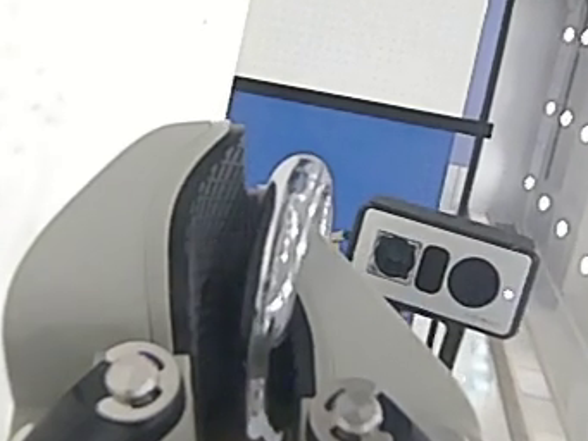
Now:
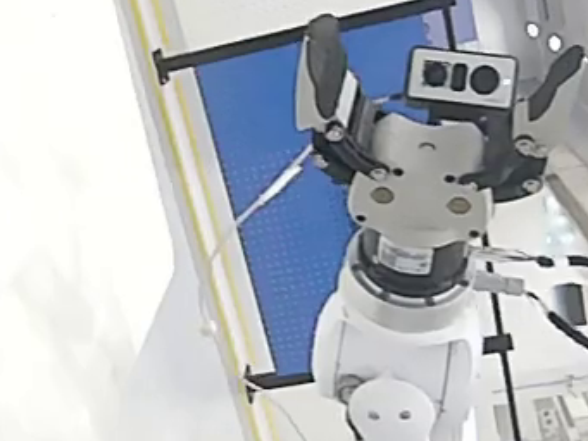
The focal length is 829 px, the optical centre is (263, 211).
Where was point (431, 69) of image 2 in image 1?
moved
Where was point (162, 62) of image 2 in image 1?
hidden
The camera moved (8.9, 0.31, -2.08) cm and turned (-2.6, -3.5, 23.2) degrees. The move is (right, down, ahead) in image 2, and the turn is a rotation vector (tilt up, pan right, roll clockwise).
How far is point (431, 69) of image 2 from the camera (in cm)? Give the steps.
Match in image 1: it moved, so can't triangulate
Depth ≈ 41.2 cm
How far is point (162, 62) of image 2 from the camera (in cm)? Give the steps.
Match in image 1: hidden, so can't triangulate
Depth ≈ 297.0 cm
